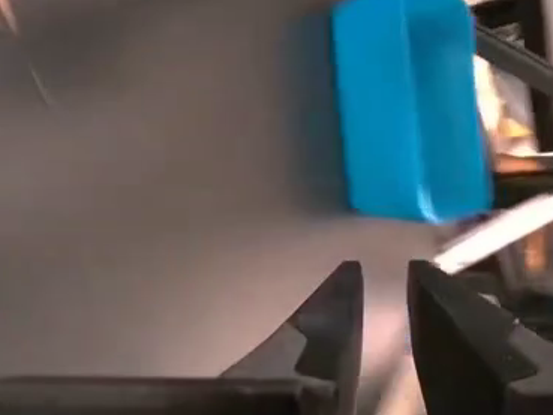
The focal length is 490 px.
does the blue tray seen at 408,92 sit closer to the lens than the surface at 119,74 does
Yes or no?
no

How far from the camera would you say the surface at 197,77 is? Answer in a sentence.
From the viewpoint of this photo, the surface at 197,77 is 0.273 m away.

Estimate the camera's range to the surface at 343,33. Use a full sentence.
The camera's distance to the surface at 343,33 comes out to 0.355 m.

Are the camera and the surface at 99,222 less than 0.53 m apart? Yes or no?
yes

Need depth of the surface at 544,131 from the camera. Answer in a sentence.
The distance between the lens and the surface at 544,131 is 0.685 m.

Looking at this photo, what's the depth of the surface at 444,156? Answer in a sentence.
Seen from the camera, the surface at 444,156 lies at a depth of 0.427 m.

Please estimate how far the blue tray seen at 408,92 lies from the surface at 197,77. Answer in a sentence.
As the crow flies, the blue tray seen at 408,92 to the surface at 197,77 is 0.140 m.

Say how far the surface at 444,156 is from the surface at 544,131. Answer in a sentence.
In the real scene, the surface at 444,156 and the surface at 544,131 are separated by 0.367 m, point to point.

